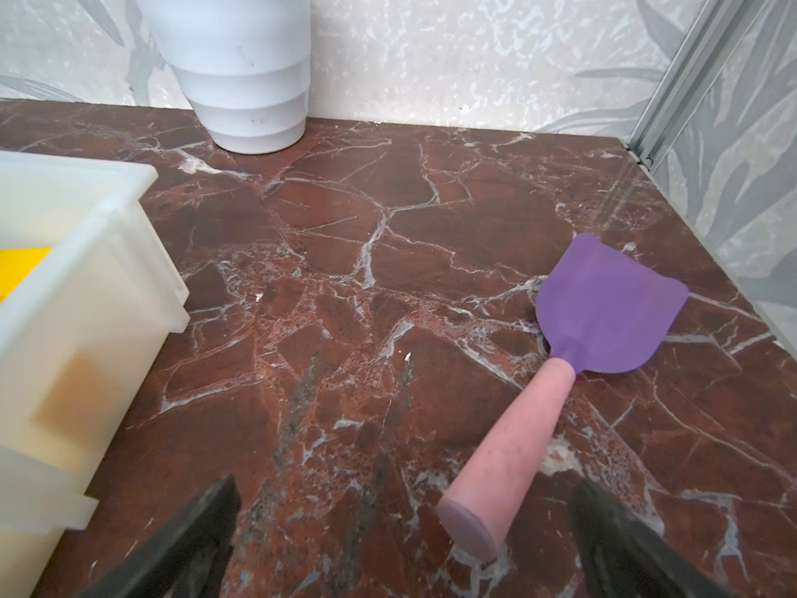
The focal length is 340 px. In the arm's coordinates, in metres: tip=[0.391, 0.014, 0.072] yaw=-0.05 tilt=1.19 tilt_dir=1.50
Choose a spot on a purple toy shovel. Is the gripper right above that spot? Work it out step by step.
Purple toy shovel: pixel (607, 306)
Spot straight below the gripper: (387, 536)
Error right in the image ≈ 0.134 m
Error up in the image ≈ 0.109 m
Image right, in the arm's axes = (cos(yaw), sin(yaw)) = (cos(-0.05), sin(-0.05)) = (0.999, -0.050)
Image up, in the arm's axes = (-sin(yaw), cos(yaw)) = (0.050, 0.999)
Move = error right * image right + error up * image up = 0.134 * (0.999, -0.050) + 0.109 * (0.050, 0.999) = (0.139, 0.102) m
Goal = tip + move = (0.391, 0.014) + (0.139, 0.102) = (0.530, 0.116) m
Length of the move = sqrt(0.139^2 + 0.102^2) = 0.172 m
Lined up (within 0.02 m)? 0.172 >= 0.02, so no
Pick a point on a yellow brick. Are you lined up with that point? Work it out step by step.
Yellow brick: pixel (10, 264)
Spot straight below the gripper: (387, 536)
Error right in the image ≈ -0.197 m
Error up in the image ≈ 0.105 m
Image right, in the arm's axes = (cos(yaw), sin(yaw)) = (cos(-0.05), sin(-0.05)) = (0.999, -0.050)
Image up, in the arm's axes = (-sin(yaw), cos(yaw)) = (0.050, 0.999)
Move = error right * image right + error up * image up = -0.197 * (0.999, -0.050) + 0.105 * (0.050, 0.999) = (-0.192, 0.115) m
Goal = tip + move = (0.391, 0.014) + (-0.192, 0.115) = (0.199, 0.129) m
Length of the move = sqrt((-0.192)^2 + 0.115^2) = 0.224 m
Lined up (within 0.02 m)? 0.224 >= 0.02, so no
